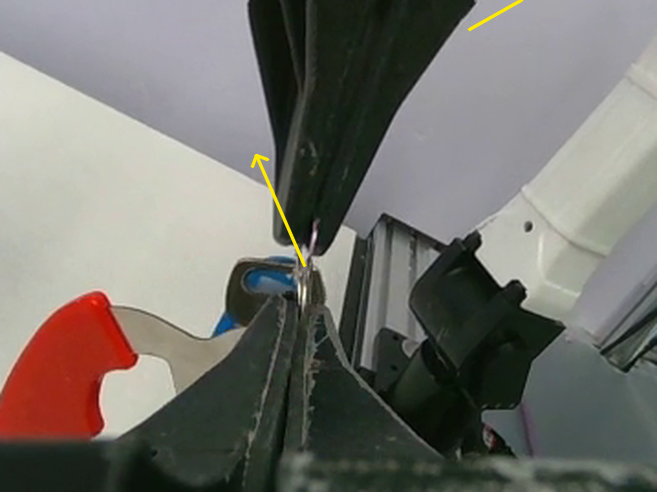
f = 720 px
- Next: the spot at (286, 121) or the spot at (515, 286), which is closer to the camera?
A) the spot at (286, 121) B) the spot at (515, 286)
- A) the spot at (286, 121)
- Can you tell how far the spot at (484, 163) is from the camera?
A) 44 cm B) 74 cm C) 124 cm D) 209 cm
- B) 74 cm
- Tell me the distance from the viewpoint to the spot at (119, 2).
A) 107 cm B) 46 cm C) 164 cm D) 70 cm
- D) 70 cm
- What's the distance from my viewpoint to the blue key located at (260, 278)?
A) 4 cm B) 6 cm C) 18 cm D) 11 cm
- C) 18 cm
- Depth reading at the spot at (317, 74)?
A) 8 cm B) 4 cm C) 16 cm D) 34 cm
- C) 16 cm
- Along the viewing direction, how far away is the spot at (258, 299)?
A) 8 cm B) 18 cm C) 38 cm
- B) 18 cm
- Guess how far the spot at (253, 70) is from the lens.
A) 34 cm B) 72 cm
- B) 72 cm
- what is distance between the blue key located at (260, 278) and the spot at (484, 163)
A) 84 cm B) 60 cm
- B) 60 cm
